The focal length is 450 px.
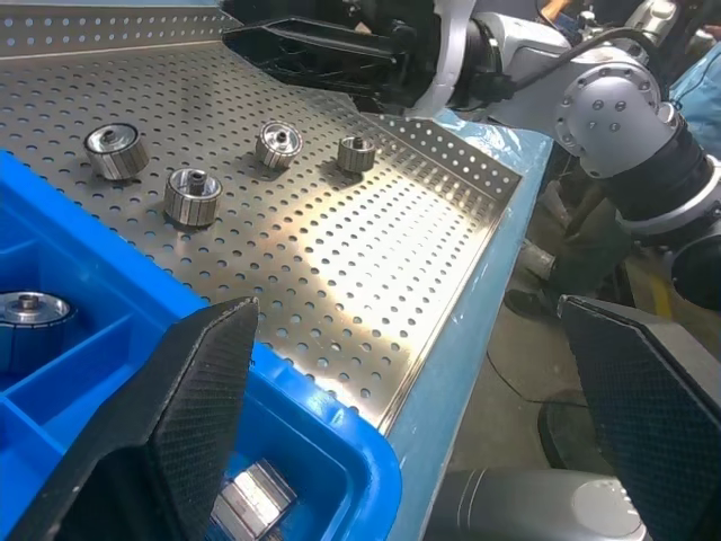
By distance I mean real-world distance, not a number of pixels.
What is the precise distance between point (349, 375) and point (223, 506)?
0.372ft

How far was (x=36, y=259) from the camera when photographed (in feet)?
0.636

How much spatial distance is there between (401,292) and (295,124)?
231mm

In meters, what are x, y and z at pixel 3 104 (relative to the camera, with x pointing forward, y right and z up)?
(0.306, -0.251, 0.121)

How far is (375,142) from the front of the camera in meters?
0.490

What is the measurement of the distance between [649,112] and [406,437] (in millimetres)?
225

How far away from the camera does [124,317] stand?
0.182m

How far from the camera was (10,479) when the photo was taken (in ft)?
0.512

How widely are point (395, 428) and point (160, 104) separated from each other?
0.336 m

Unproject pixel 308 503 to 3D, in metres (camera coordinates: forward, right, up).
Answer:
(0.184, -0.022, -0.095)

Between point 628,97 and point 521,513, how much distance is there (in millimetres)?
371

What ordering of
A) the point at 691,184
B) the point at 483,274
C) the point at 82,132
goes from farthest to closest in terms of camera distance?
the point at 483,274, the point at 82,132, the point at 691,184

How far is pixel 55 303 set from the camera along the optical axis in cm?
18.7

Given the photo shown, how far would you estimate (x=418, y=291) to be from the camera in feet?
1.105

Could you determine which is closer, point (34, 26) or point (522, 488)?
point (34, 26)

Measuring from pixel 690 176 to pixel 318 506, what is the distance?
0.904 feet

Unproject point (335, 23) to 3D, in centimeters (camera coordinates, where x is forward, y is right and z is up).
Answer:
(23.3, -1.4, 13.5)

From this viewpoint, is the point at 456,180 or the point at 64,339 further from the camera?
the point at 456,180

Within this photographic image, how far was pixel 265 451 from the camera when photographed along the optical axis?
0.601 ft

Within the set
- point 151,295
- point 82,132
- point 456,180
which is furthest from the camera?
point 456,180

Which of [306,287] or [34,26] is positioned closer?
[306,287]

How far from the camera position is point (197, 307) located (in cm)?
17.8

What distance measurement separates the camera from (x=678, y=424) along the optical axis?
66mm
